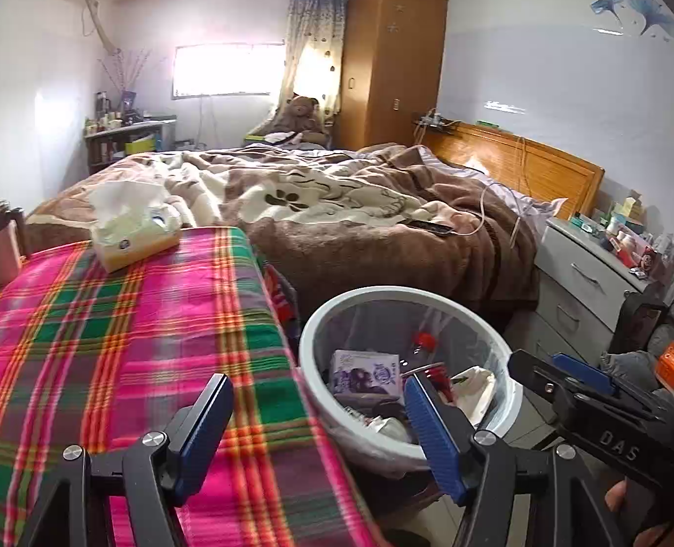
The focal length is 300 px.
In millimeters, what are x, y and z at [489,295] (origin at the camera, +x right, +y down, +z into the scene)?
(468, 60, 844)

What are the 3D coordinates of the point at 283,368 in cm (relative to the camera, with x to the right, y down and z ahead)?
(-4.7, 8.3, 25.5)

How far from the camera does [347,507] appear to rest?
153 mm

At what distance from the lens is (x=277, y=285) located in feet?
1.908

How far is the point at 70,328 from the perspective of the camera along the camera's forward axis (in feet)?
0.785

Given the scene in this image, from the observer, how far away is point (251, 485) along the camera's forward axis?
0.156 m

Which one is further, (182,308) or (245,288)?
(245,288)

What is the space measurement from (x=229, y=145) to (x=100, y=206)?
240.2 cm

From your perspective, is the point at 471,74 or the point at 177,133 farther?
the point at 177,133

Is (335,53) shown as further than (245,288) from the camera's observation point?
Yes

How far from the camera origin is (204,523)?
0.406 feet

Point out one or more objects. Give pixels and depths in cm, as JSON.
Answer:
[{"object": "can", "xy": [438, 375], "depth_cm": 26.1}, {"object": "plaid-covered table", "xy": [79, 347], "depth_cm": 22.2}, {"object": "tissue pack", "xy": [133, 234], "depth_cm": 35.3}, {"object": "bin", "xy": [374, 293], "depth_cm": 37.8}]

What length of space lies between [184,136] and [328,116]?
1280 mm

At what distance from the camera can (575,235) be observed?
2.271ft

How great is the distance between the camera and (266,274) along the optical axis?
0.560 m

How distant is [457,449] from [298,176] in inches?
35.92

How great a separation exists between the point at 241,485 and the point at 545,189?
1466mm

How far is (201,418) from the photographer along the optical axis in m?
0.079
